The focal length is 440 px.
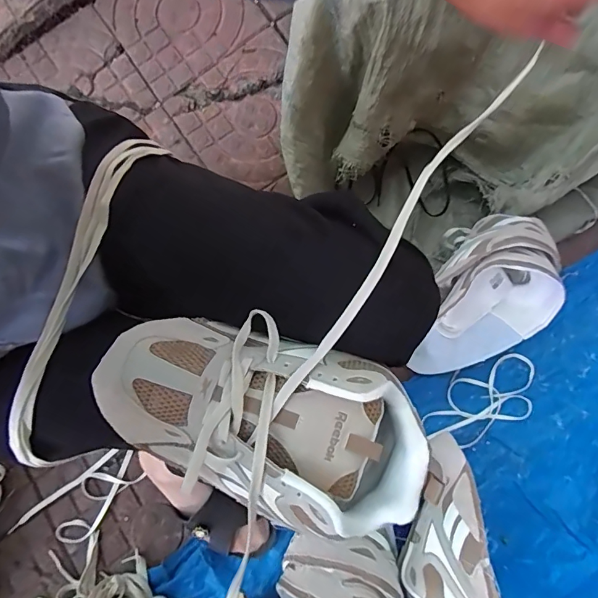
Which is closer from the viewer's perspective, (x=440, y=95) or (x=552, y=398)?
(x=440, y=95)

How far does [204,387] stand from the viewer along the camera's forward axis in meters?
0.32

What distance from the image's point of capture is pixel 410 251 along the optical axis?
34.2 cm

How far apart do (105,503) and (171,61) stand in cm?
76.8

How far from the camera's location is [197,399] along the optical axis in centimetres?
31.3

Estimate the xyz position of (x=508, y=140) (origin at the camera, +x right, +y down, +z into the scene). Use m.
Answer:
(0.307, -0.232, 0.624)

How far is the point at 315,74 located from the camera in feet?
1.88

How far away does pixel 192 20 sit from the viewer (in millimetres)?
814

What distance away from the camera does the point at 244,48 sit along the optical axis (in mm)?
795

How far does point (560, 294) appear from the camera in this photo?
1.975ft

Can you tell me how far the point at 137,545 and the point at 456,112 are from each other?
31.55 inches

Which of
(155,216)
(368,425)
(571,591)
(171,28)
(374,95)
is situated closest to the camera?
(368,425)

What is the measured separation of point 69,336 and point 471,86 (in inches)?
23.87

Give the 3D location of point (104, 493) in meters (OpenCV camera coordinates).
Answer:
(-0.295, 0.296, 0.680)

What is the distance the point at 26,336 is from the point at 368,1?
49.3 cm

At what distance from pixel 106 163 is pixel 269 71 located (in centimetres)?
53.0

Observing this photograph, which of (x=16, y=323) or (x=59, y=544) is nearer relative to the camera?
(x=16, y=323)

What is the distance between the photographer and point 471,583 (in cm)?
49.5

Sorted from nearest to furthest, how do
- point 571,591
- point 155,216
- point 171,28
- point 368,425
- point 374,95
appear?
point 368,425 < point 155,216 < point 374,95 < point 571,591 < point 171,28

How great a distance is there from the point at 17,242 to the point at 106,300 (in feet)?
0.28

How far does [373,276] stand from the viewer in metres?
0.32

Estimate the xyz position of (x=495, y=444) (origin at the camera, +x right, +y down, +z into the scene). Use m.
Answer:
(0.302, 0.224, 0.669)

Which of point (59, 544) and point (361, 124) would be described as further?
point (59, 544)
